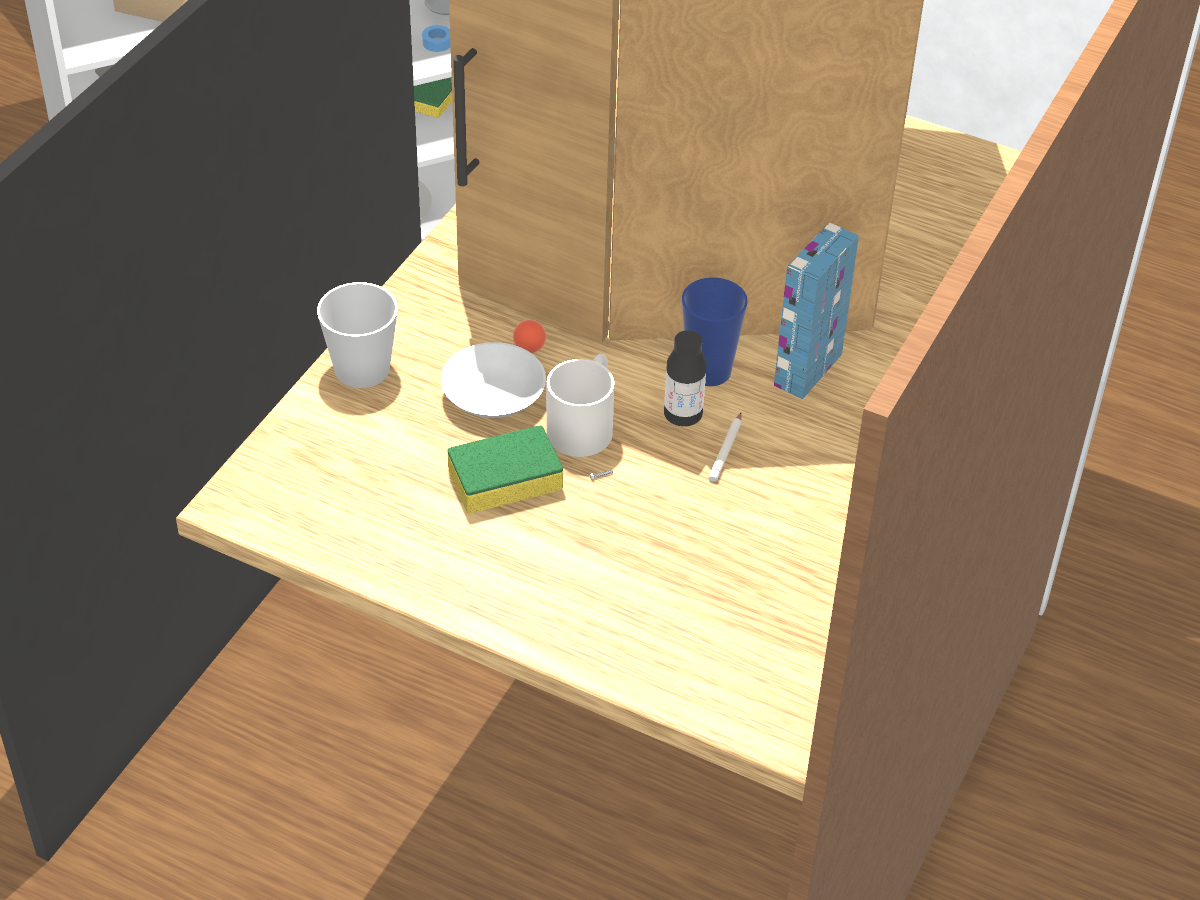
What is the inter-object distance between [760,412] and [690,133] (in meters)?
0.327

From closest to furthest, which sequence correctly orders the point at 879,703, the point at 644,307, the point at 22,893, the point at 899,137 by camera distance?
the point at 879,703, the point at 899,137, the point at 644,307, the point at 22,893

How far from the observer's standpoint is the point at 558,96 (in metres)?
2.233

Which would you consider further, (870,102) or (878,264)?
(878,264)

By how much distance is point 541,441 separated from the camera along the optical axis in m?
2.289

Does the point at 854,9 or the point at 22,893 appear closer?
the point at 854,9

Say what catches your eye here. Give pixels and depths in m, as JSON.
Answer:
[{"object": "box", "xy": [815, 309], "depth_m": 2.298}, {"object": "bottle", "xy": [685, 380], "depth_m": 2.307}]

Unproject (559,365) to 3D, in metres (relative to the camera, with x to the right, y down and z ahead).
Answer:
(-0.043, -0.091, 2.309)

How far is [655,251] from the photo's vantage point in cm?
236.0

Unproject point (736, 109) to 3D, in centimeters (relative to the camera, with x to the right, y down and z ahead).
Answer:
(14.2, -35.3, 222.9)

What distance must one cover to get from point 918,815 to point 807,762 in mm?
758

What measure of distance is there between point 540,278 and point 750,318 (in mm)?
243

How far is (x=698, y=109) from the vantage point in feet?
7.299

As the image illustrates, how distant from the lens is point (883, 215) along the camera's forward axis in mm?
2349

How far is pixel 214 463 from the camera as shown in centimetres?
300.6

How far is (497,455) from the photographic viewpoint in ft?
7.458

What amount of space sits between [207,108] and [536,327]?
1.848ft

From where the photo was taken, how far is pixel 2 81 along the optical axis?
4205 millimetres
